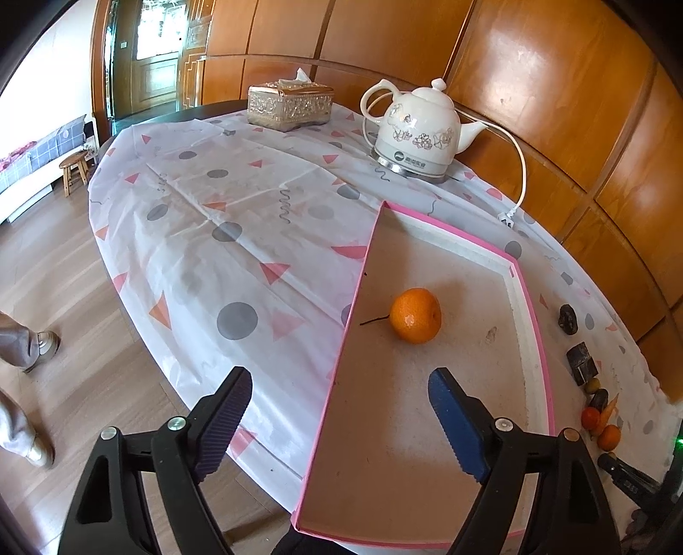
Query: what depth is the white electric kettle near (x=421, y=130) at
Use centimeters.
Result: about 34 centimetres
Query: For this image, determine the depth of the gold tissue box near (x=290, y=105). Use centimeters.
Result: about 41 centimetres
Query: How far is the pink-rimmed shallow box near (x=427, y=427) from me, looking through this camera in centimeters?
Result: about 15 centimetres
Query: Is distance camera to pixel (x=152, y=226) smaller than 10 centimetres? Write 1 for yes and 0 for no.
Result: 0
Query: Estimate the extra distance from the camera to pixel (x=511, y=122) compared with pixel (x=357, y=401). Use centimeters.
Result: about 19 centimetres
